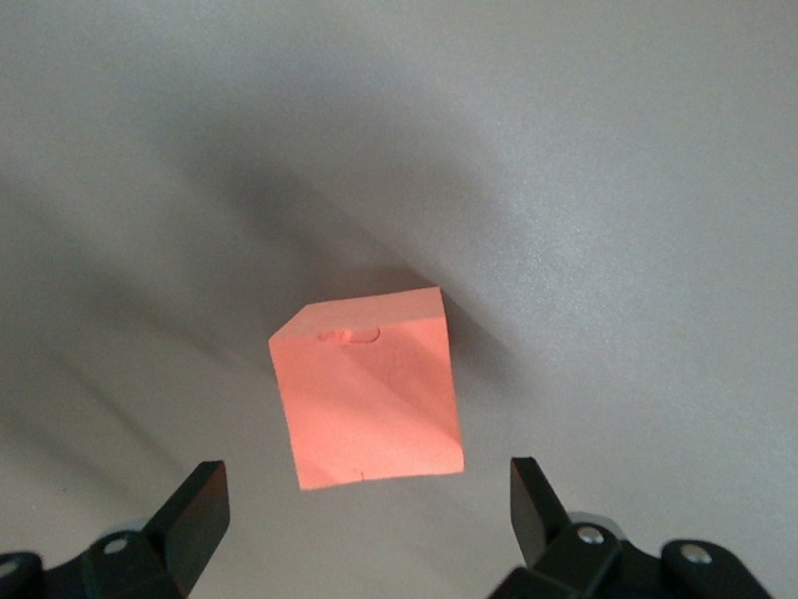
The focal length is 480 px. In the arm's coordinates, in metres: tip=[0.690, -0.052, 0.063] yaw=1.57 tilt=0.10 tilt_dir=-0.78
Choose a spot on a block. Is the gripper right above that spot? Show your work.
Block: at (369, 392)
Spot straight below the gripper: (373, 464)
Error right in the image: about 0.000 m
Error up in the image: about 0.028 m
Image right, in the arm's axes = (cos(yaw), sin(yaw)) = (cos(1.57), sin(1.57)) = (0.001, 1.000)
Image up, in the arm's axes = (-sin(yaw), cos(yaw)) = (-1.000, 0.001)
Move = error right * image right + error up * image up = 0.000 * (0.001, 1.000) + 0.028 * (-1.000, 0.001) = (-0.028, 0.000) m
New position = tip + move = (0.690, -0.052) + (-0.028, 0.000) = (0.662, -0.052) m
Distance to move = sqrt((-0.028)^2 + 0.000^2) = 0.028 m
Lined up (within 0.02 m)? 0.028 >= 0.02, so no
